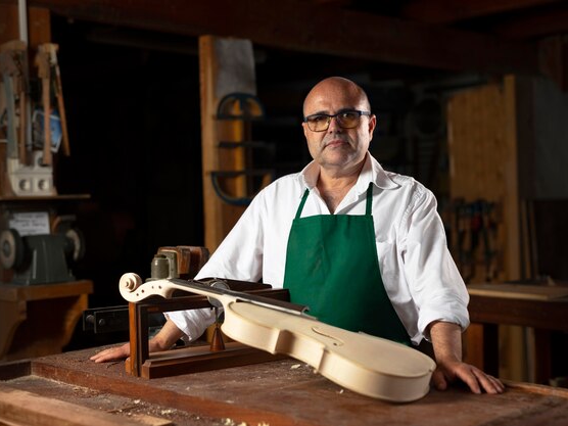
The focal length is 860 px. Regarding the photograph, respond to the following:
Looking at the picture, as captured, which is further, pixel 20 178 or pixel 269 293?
pixel 20 178

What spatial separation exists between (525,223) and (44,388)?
18.3ft

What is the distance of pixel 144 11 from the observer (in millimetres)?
5027

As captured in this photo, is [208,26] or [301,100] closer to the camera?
[208,26]

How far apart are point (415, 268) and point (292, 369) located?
1.68ft

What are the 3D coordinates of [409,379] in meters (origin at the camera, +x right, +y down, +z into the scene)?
(0.28, 0.38, 1.95)

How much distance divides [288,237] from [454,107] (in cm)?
514

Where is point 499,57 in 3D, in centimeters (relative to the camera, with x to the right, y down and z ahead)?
(184, -133, 736)

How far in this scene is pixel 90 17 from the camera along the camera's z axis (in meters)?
4.83

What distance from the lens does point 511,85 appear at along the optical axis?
742cm

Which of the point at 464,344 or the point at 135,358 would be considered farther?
the point at 464,344

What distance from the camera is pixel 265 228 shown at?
306 cm

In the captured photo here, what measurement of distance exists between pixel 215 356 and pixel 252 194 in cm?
328

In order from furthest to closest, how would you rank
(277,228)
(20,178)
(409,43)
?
1. (409,43)
2. (20,178)
3. (277,228)

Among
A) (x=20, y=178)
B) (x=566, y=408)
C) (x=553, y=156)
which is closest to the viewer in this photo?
(x=566, y=408)

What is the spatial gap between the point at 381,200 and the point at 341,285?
320 mm

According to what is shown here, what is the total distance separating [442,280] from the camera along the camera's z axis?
8.46 feet

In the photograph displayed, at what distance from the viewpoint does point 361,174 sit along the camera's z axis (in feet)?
9.71

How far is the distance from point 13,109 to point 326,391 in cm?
288

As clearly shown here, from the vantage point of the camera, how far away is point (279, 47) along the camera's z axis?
582 cm

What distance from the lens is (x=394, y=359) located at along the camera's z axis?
2039 millimetres

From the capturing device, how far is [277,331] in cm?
205

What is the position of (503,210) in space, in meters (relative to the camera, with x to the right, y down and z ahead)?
(1.89, -0.02, 7.41)
